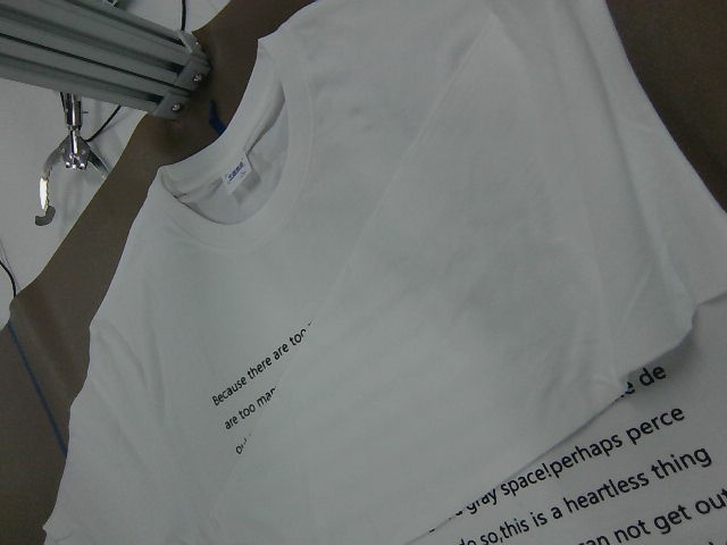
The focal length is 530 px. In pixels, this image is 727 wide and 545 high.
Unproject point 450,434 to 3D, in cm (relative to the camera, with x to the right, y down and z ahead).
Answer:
(5.6, 10.8, 34.6)

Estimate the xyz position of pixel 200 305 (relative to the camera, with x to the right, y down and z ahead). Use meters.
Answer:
(-0.144, 0.031, 0.459)

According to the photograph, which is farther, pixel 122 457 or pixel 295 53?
pixel 122 457

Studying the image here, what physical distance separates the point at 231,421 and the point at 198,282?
0.406 feet

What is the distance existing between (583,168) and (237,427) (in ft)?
1.099

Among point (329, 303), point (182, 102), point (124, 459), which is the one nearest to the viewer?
point (329, 303)

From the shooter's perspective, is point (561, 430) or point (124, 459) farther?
point (124, 459)

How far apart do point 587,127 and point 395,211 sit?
129 mm

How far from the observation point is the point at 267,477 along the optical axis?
43.0 cm

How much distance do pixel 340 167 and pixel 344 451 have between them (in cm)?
20.9

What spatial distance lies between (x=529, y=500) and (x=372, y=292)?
16.6 centimetres

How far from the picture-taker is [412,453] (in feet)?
1.185

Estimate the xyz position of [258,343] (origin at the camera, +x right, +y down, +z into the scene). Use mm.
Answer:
(-87, 59, 428)

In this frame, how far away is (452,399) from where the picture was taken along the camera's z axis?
344mm

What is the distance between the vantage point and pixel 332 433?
1.296 feet

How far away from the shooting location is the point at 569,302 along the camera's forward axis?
0.997ft

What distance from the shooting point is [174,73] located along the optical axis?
0.412 metres

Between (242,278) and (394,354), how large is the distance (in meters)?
0.149

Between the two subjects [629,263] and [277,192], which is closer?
[629,263]

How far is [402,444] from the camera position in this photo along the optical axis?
0.365 meters

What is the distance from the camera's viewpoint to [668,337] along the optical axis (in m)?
0.262

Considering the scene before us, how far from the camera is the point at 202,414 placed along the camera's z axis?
0.466 m

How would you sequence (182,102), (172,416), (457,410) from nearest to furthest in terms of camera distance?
1. (457,410)
2. (182,102)
3. (172,416)
